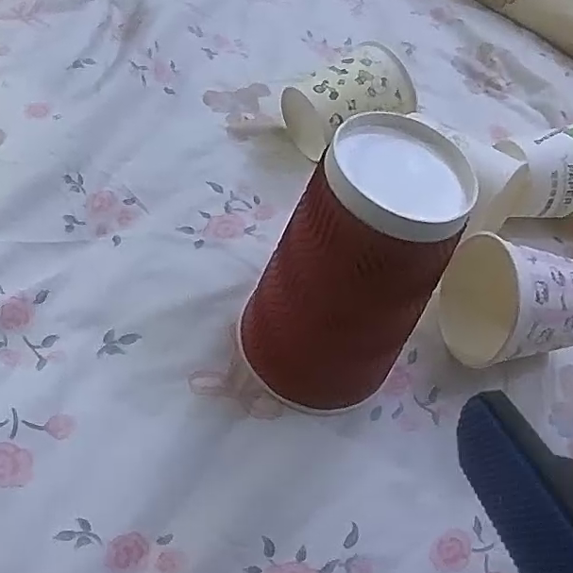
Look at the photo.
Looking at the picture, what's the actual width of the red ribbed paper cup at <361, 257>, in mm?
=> Probably around 64 millimetres.
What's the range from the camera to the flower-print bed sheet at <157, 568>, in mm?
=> 205 millimetres from the camera.
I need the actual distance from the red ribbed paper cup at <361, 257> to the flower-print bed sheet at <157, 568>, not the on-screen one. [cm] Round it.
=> ~15 centimetres
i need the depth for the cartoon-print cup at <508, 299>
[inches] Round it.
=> Estimated at 10 inches.
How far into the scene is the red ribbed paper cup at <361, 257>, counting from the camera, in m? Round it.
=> About 0.20 metres from the camera.
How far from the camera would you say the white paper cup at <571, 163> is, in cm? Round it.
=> I'd say 32 centimetres.
